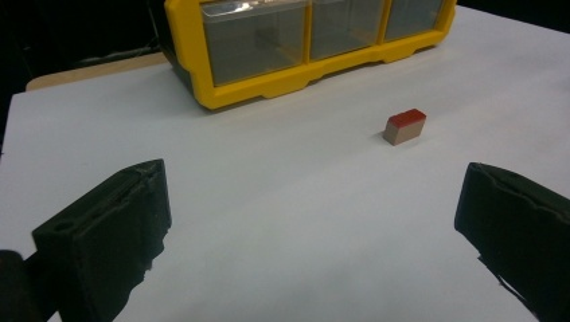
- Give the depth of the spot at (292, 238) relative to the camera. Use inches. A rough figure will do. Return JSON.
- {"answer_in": 8}
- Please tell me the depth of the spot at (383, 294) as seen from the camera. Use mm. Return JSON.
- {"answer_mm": 171}
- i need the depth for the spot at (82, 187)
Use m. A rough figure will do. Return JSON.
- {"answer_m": 0.24}
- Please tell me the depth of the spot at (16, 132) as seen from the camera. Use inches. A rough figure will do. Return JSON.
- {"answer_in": 11}
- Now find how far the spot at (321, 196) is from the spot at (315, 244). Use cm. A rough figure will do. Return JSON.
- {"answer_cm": 4}
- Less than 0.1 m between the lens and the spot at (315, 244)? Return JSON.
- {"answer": false}
